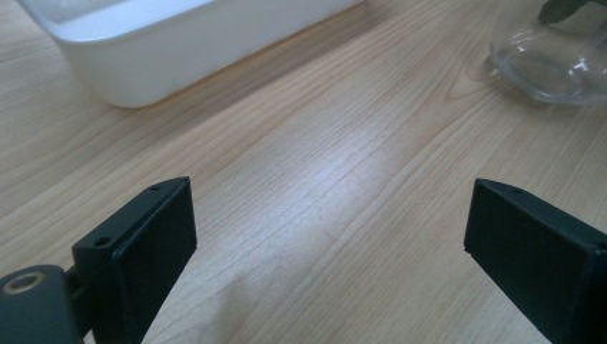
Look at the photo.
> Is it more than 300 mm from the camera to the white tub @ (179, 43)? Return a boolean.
False
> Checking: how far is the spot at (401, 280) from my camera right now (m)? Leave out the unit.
0.13
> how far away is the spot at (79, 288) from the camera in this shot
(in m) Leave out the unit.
0.06
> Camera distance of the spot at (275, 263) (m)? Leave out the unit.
0.14
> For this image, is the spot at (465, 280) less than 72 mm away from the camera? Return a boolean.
False
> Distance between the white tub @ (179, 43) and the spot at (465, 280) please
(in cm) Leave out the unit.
18
